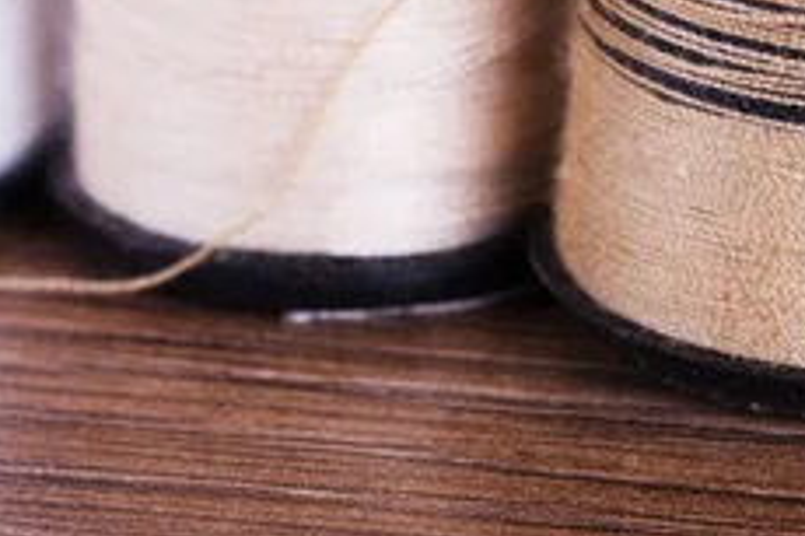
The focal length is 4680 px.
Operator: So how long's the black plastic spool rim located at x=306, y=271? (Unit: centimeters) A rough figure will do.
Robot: 2 cm
